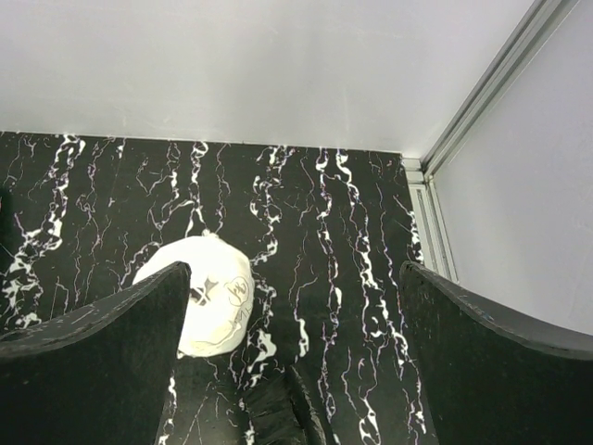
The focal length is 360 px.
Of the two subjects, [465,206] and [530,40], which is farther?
[465,206]

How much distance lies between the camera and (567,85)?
41.4cm

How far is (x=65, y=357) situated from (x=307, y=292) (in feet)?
1.596

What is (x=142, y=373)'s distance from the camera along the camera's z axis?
0.340ft

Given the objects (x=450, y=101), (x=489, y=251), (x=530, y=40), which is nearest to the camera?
(x=530, y=40)

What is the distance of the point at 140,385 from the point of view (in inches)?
4.02

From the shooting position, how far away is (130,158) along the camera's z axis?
0.614 m

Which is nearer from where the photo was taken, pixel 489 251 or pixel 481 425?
pixel 481 425

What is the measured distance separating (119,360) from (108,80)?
55.1 centimetres

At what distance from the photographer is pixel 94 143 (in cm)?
61.9

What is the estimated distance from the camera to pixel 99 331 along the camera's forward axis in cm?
8.2

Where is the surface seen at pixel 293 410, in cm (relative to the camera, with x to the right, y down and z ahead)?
(-0.9, 23.9, 46.9)

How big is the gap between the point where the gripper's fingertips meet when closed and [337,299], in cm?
41.3

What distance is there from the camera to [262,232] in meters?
0.583

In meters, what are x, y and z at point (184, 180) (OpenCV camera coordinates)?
(-0.194, -0.077, 0.608)

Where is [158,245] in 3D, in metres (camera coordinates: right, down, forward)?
(-0.215, 0.029, 0.550)

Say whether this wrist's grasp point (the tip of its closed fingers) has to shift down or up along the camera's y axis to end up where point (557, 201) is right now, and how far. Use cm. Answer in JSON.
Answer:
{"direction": "up", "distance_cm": 4.9}

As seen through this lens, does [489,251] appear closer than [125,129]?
Yes

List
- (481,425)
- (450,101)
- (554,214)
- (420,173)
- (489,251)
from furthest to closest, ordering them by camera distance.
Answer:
(420,173) > (450,101) > (489,251) > (554,214) > (481,425)

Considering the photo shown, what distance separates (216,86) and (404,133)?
0.334 meters

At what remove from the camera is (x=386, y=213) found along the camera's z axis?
63.0 centimetres

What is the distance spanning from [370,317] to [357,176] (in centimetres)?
25.5

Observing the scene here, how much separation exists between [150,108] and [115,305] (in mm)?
557

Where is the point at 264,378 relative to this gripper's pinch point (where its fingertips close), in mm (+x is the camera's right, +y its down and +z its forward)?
(-46, 184, 335)

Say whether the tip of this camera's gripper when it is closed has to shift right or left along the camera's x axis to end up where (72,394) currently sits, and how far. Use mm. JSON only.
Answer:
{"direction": "left", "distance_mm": 44}

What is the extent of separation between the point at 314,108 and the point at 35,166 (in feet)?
1.524

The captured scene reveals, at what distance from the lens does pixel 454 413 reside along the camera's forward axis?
0.324ft
